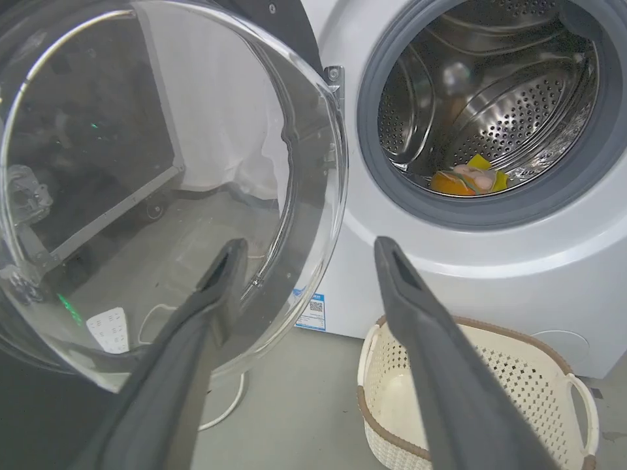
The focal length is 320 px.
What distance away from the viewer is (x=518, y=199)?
1.514 ft

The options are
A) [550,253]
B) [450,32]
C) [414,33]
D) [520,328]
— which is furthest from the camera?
[450,32]

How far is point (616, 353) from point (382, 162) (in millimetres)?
522

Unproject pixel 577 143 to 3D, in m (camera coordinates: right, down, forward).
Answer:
(0.358, -0.123, 0.415)

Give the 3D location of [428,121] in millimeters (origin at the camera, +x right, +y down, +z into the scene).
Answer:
(283, -278, 774)

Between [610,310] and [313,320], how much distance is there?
0.51m

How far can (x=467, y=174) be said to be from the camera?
2.226 feet

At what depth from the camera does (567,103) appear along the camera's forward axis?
61.4 cm

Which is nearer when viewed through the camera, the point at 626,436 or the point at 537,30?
the point at 626,436

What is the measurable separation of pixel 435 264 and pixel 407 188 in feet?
0.47

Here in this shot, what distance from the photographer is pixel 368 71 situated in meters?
0.41

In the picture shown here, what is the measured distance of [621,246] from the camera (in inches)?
16.59

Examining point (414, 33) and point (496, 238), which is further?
point (496, 238)

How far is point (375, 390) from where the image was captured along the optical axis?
0.57m

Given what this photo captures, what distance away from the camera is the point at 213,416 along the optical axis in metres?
0.59

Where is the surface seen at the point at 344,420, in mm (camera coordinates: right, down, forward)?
(55, 331, 569)

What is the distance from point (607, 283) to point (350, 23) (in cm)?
52.0

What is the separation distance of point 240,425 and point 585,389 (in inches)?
21.20

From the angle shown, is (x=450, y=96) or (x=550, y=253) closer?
(x=550, y=253)

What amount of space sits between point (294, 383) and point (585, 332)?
0.52 metres

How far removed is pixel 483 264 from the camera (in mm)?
512

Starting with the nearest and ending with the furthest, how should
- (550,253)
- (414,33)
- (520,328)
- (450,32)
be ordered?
(414,33)
(550,253)
(520,328)
(450,32)

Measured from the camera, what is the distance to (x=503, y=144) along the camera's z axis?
710 millimetres
